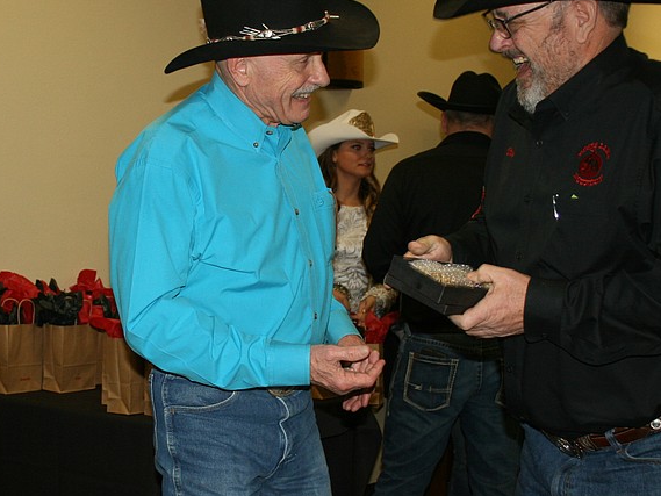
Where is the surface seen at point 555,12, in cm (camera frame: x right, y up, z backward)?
(42, 45, -202)

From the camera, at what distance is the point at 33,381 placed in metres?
3.29

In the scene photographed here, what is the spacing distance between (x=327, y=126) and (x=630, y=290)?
2611mm

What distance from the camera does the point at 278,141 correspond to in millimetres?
2155

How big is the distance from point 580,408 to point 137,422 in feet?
4.91

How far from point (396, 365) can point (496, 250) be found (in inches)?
52.7

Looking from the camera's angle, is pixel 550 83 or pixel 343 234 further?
pixel 343 234

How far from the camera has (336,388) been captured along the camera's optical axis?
1932mm

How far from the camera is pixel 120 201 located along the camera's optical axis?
199cm

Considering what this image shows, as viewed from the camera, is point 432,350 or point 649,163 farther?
point 432,350

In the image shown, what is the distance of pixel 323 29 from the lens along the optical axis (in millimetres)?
2109

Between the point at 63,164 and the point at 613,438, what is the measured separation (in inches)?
97.4

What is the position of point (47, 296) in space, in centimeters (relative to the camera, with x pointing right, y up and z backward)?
(-89, -15, -321)

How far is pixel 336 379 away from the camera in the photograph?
1915 mm

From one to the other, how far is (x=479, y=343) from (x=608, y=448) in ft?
4.79

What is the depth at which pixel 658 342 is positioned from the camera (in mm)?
1849

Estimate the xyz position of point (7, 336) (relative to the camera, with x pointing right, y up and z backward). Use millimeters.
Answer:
(-1017, -278, -3200)

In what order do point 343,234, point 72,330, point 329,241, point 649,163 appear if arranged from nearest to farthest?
point 649,163
point 329,241
point 72,330
point 343,234

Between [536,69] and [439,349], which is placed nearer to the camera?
[536,69]

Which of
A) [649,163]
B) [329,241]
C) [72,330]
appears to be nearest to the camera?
[649,163]

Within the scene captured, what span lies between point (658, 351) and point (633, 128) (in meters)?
0.40

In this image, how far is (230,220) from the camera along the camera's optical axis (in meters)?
1.97

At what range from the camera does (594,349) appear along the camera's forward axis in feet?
6.12
